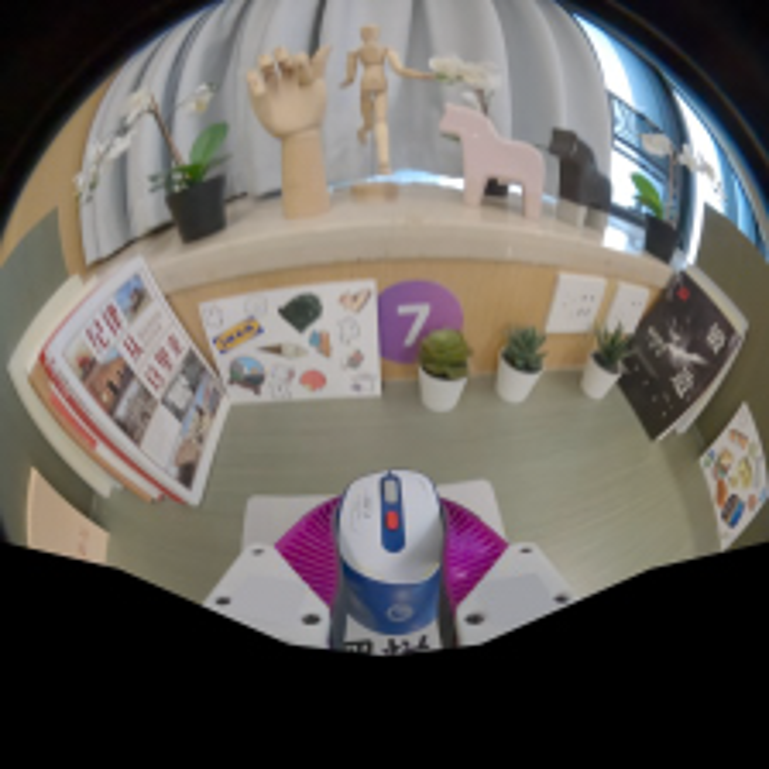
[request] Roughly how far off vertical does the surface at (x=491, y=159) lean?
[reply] Around 0°
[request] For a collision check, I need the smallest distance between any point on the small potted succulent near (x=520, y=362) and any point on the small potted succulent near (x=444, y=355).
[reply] Around 4.5 cm
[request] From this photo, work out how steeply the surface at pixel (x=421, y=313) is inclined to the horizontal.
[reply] Around 88°
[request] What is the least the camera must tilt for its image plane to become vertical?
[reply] Around 45°
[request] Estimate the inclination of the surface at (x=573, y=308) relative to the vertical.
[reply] Around 1°
